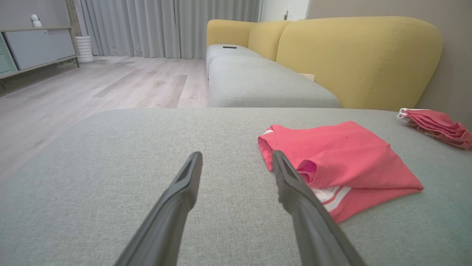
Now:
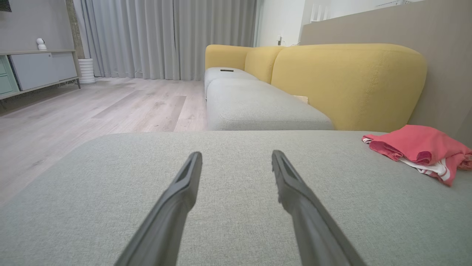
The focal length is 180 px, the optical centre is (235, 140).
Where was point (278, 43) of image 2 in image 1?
[285, 17]
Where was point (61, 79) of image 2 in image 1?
[59, 57]
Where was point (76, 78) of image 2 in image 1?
[75, 57]
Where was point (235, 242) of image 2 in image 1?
[240, 215]
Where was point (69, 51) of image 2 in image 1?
[66, 28]
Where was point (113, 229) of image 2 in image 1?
[114, 201]
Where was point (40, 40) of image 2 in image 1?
[35, 16]
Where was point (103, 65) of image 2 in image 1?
[101, 42]
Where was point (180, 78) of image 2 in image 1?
[181, 56]
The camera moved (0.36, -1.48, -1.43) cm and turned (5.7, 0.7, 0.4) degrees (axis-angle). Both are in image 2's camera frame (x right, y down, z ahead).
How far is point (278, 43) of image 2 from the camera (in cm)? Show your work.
In image 1: (285, 17)
Lens distortion: small
Without the rotation = (285, 17) rotated by (-5.7, -0.7, -0.4) degrees = (279, 42)
Disparity in x = 279 - 278 = 1 px, too small to triangulate
Depth ≈ 234.6 cm
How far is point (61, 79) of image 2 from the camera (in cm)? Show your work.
In image 1: (59, 57)
Lens distortion: too large to triangulate
Depth ≈ 209.5 cm
